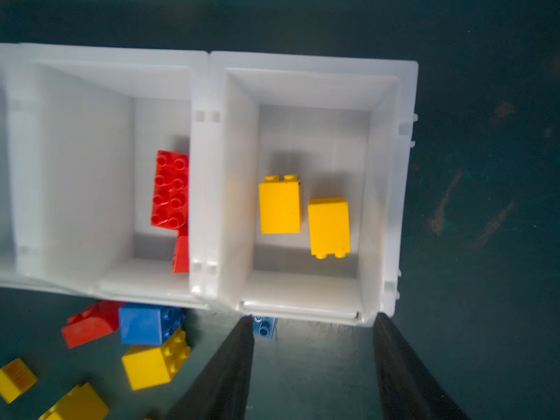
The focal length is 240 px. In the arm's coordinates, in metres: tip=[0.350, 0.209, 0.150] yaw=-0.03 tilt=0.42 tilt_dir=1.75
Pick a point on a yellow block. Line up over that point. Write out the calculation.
Yellow block: at (279, 194)
Going straight down, the gripper lands at: (316, 253)
Error right in the image ≈ -0.028 m
Error up in the image ≈ 0.044 m
Image right, in the arm's axes = (cos(yaw), sin(yaw)) = (cos(-0.03), sin(-0.03)) = (1.000, -0.030)
Image up, in the arm's axes = (-sin(yaw), cos(yaw)) = (0.030, 1.000)
Move = error right · image right + error up · image up = -0.028 · (1.000, -0.030) + 0.044 · (0.030, 1.000) = (-0.027, 0.045) m
Target = tip + move = (0.350, 0.209) + (-0.027, 0.045) = (0.323, 0.254) m
Distance to move = √((-0.027)² + 0.045²) = 0.052 m
Lined up already (within 0.02 m)? 0.052 ≥ 0.02, so no
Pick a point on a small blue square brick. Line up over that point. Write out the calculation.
Small blue square brick: at (149, 322)
Going straight down, the gripper lands at: (316, 253)
Error right in the image ≈ -0.147 m
Error up in the image ≈ -0.063 m
Image right, in the arm's axes = (cos(yaw), sin(yaw)) = (cos(-0.03), sin(-0.03)) = (1.000, -0.030)
Image up, in the arm's axes = (-sin(yaw), cos(yaw)) = (0.030, 1.000)
Move = error right · image right + error up · image up = -0.147 · (1.000, -0.030) + (-0.063) · (0.030, 1.000) = (-0.149, -0.059) m
Target = tip + move = (0.350, 0.209) + (-0.149, -0.059) = (0.201, 0.150) m
Distance to move = √((-0.149)² + (-0.059)²) = 0.160 m
Lined up already (within 0.02 m)? 0.160 ≥ 0.02, so no
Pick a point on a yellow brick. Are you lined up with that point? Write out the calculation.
Yellow brick: at (151, 363)
Going straight down, the gripper lands at: (316, 253)
Error right in the image ≈ -0.149 m
Error up in the image ≈ -0.101 m
Image right, in the arm's axes = (cos(yaw), sin(yaw)) = (cos(-0.03), sin(-0.03)) = (1.000, -0.030)
Image up, in the arm's axes = (-sin(yaw), cos(yaw)) = (0.030, 1.000)
Move = error right · image right + error up · image up = -0.149 · (1.000, -0.030) + (-0.101) · (0.030, 1.000) = (-0.152, -0.097) m
Target = tip + move = (0.350, 0.209) + (-0.152, -0.097) = (0.198, 0.112) m
Distance to move = √((-0.152)² + (-0.097)²) = 0.180 m
Lined up (within 0.02 m)? 0.180 ≥ 0.02, so no
